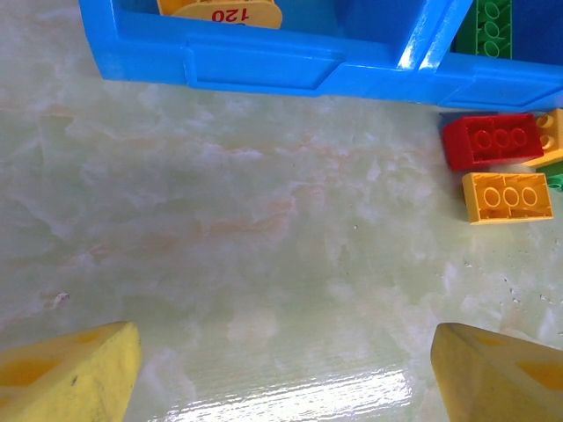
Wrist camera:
1. Quick one, camera's view: which side of the red lego near (x=493, y=141) is closer to the gripper, left or right?
left
2. Compared with panning left, does panning the camera right carry more or less chance of the green lego near (x=493, y=26) blocking the middle of the view?
more
3. After mirroring the image top-to-bottom, which would appear higher, the orange lego near (x=508, y=196) or the green lego near (x=493, y=26)?
the orange lego
